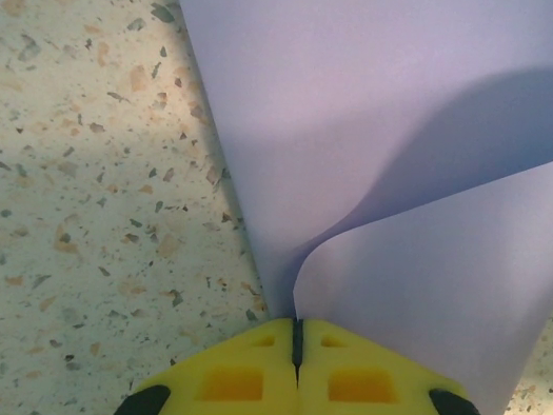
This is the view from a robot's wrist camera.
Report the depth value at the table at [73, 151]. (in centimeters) 8.5 cm
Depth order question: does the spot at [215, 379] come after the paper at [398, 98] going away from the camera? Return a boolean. False
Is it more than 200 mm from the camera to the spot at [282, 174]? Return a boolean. False
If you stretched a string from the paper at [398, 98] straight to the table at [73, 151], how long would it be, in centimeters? 7.3 cm
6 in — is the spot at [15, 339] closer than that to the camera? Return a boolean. True
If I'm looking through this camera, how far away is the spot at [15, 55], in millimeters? 82 mm
